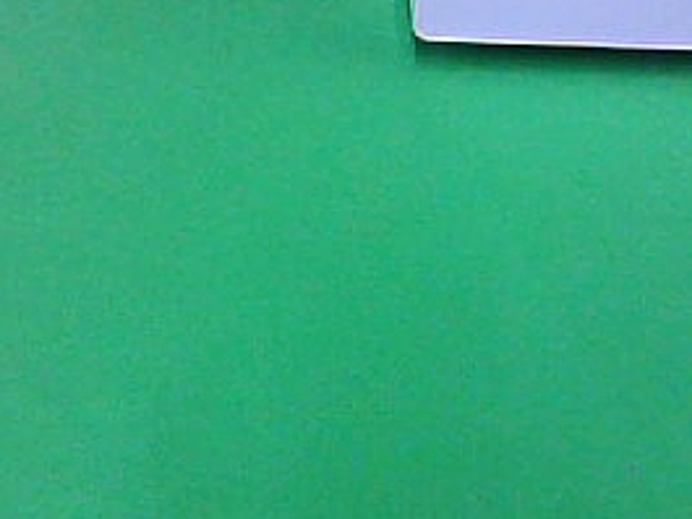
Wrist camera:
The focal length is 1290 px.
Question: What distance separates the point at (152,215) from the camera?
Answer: 48.0 cm

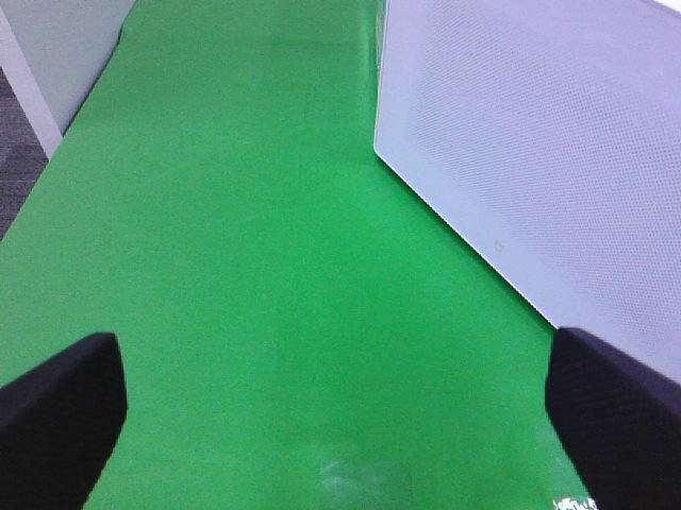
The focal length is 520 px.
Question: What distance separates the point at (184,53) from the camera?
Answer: 68.5 cm

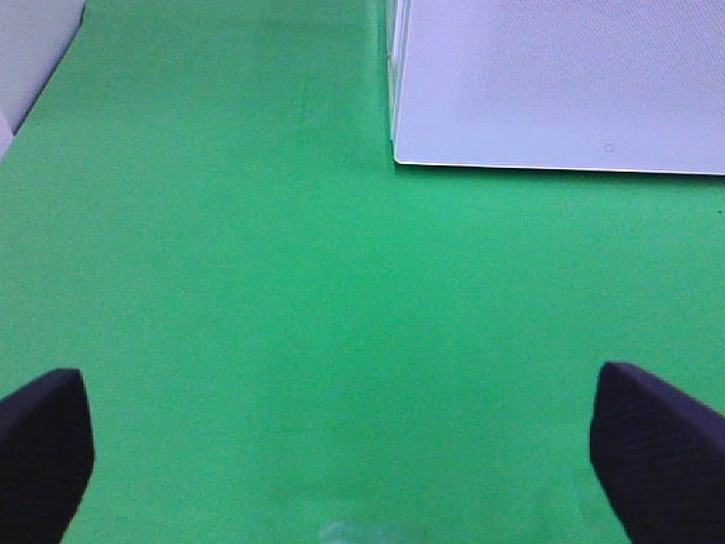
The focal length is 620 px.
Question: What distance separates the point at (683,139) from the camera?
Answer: 51.6 cm

